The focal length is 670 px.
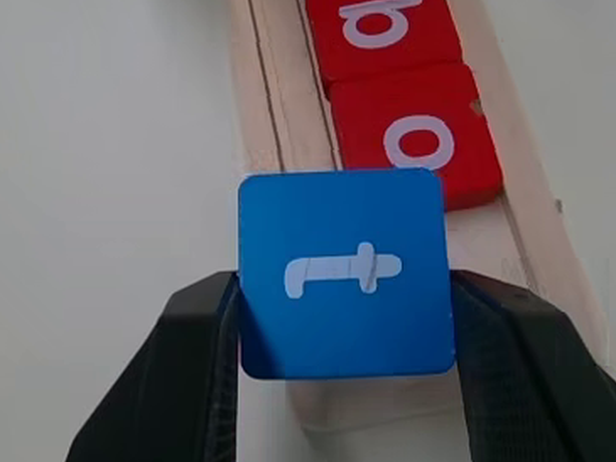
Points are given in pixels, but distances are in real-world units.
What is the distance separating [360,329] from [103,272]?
6.6 centimetres

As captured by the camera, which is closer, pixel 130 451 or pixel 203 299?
pixel 130 451

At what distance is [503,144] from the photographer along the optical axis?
5.20 inches

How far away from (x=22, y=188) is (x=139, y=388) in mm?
88

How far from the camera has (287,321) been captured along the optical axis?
9.1 cm

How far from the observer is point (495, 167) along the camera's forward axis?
0.121 m

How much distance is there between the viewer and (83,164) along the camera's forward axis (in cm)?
14.3

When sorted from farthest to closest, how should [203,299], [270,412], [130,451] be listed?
[270,412]
[203,299]
[130,451]

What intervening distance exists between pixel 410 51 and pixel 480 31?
0.064ft

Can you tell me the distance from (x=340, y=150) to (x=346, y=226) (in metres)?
0.037

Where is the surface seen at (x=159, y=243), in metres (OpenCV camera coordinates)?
(-0.030, 0.003, 0.135)

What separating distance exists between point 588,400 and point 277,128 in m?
0.085

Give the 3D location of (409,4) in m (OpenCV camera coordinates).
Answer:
(0.020, -0.045, 0.132)

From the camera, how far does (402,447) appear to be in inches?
4.71

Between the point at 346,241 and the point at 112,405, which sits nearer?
the point at 112,405

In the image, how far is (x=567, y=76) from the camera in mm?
144

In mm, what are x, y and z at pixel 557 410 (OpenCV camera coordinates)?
(24, 17, 65)

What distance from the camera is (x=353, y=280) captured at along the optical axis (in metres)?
0.092

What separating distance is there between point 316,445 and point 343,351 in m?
0.038

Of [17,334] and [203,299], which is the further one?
[17,334]

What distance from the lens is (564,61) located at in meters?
0.145

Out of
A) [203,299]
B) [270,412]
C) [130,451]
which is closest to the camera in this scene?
[130,451]

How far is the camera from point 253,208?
0.094 meters
